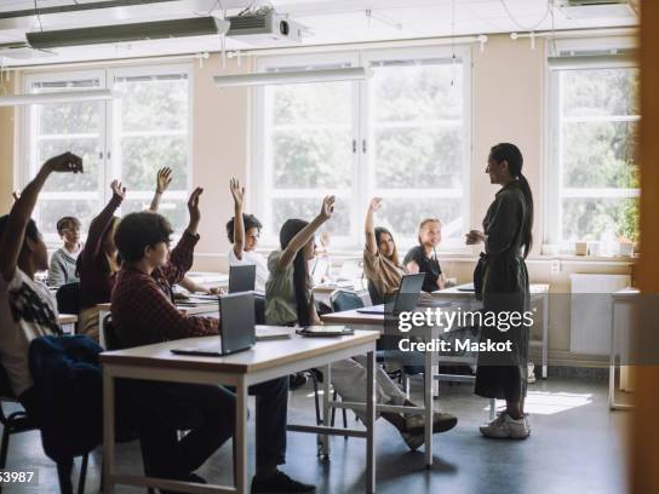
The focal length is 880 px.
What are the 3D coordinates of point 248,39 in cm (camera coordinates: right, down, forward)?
(-57, -148, 630)

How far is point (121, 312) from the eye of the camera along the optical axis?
126 inches

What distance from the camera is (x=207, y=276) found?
7873mm

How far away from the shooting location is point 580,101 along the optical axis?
7.68 m

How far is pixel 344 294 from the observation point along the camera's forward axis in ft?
16.8

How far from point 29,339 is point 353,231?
5306 millimetres

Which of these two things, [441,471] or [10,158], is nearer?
[441,471]

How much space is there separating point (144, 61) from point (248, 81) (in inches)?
87.3

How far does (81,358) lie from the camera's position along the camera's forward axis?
10.3 ft

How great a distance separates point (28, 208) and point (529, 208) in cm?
282

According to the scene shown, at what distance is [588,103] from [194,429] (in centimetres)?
557

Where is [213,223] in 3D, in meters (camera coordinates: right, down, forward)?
(-1.14, -0.23, 8.69)

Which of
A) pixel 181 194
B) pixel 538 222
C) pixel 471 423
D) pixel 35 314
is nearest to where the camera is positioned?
pixel 35 314

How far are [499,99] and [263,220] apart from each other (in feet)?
8.39

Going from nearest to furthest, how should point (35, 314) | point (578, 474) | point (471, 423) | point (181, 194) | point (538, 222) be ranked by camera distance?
point (35, 314), point (578, 474), point (471, 423), point (538, 222), point (181, 194)

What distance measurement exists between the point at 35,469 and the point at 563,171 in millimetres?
5215

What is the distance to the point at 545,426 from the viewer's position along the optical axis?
5.31m

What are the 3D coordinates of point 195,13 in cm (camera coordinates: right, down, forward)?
(-109, -189, 717)

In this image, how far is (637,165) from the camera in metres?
0.73

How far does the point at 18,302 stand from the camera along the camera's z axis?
3.18m

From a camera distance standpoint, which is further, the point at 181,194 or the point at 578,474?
the point at 181,194

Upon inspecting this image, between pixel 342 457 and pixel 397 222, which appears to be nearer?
pixel 342 457

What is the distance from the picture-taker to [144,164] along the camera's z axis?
30.4 feet
